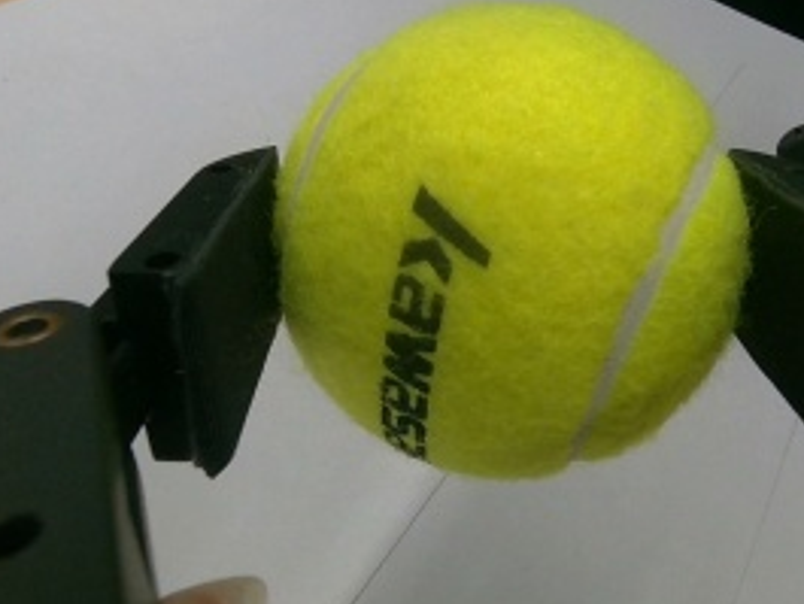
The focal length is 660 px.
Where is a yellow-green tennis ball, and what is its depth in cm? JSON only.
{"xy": [514, 220], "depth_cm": 7.6}
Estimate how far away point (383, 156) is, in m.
0.081
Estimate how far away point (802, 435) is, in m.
0.238
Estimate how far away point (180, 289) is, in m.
0.073
